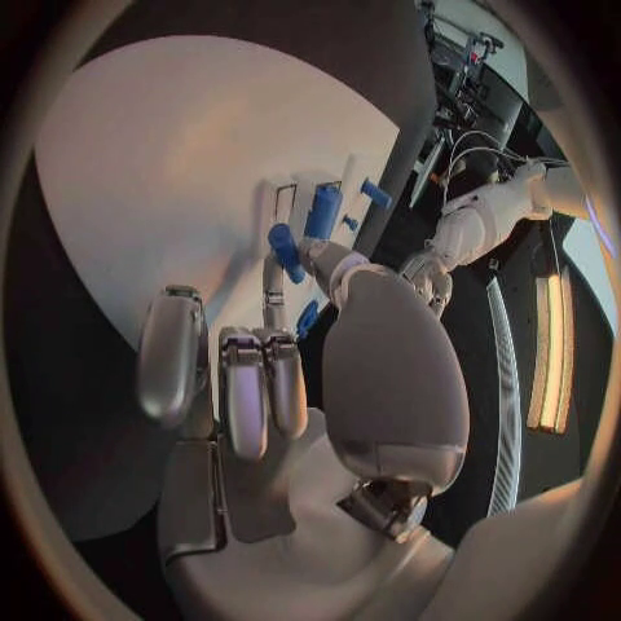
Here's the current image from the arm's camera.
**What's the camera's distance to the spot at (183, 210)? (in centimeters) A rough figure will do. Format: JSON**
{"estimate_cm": 7}

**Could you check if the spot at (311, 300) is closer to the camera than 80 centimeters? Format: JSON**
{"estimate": true}

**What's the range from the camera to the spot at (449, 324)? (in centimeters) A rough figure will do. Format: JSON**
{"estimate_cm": 135}

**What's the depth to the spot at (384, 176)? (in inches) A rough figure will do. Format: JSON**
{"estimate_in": 11}

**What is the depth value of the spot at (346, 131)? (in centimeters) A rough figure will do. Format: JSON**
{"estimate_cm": 13}

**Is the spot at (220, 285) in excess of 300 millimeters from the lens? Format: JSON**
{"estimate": false}

